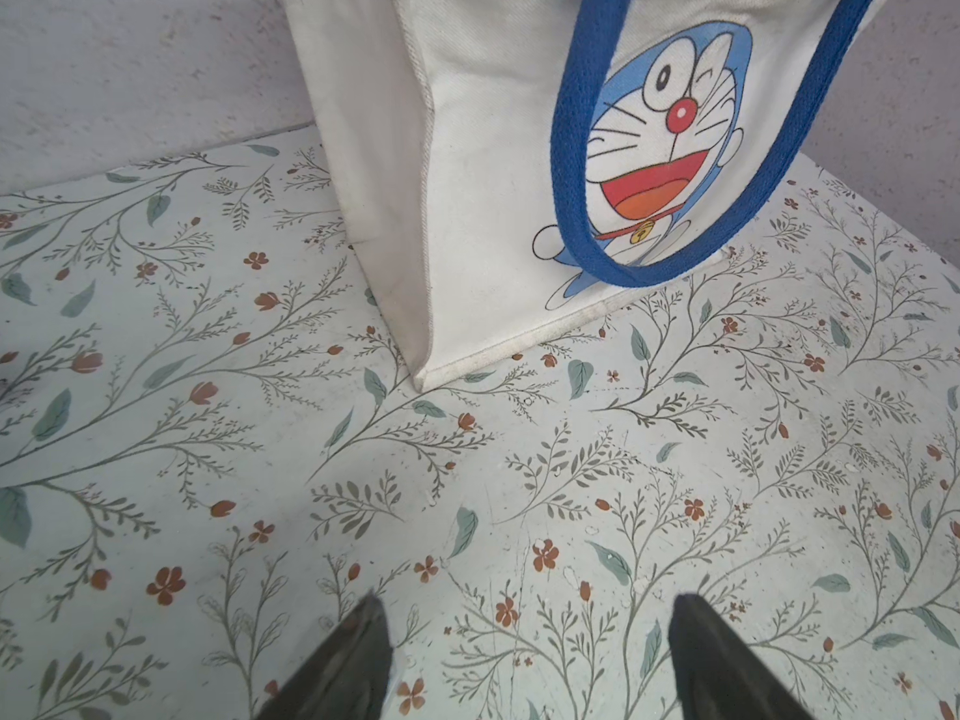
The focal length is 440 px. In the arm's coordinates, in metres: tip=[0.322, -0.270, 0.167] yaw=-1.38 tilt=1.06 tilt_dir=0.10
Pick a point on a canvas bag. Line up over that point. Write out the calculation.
Canvas bag: pixel (562, 134)
Where the gripper would land: (495, 652)
Offset right in the picture ≈ 0.007 m
Offset up in the picture ≈ 0.158 m
Picture right, in the arm's axes = (cos(yaw), sin(yaw)) = (cos(-1.38), sin(-1.38)) = (0.190, -0.982)
Picture up, in the arm's axes = (-sin(yaw), cos(yaw)) = (0.982, 0.190)
Move = offset right × picture right + offset up × picture up = 0.007 × (0.190, -0.982) + 0.158 × (0.982, 0.190) = (0.156, 0.023) m
Goal = tip + move = (0.322, -0.270) + (0.156, 0.023) = (0.478, -0.247) m
Length of the move = √(0.156² + 0.023²) = 0.158 m
Lined up before the move (within 0.02 m)? 0.158 ≥ 0.02, so no
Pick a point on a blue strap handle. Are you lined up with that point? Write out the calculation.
Blue strap handle: pixel (683, 258)
Where the gripper would land: (495, 652)
Offset right in the picture ≈ 0.106 m
Offset up in the picture ≈ 0.202 m
Picture right, in the arm's axes = (cos(yaw), sin(yaw)) = (cos(-1.38), sin(-1.38)) = (0.190, -0.982)
Picture up, in the arm's axes = (-sin(yaw), cos(yaw)) = (0.982, 0.190)
Move = offset right × picture right + offset up × picture up = 0.106 × (0.190, -0.982) + 0.202 × (0.982, 0.190) = (0.219, -0.066) m
Goal = tip + move = (0.322, -0.270) + (0.219, -0.066) = (0.541, -0.336) m
Length of the move = √(0.219² + (-0.066)²) = 0.229 m
Lined up (within 0.02 m)? 0.229 ≥ 0.02, so no
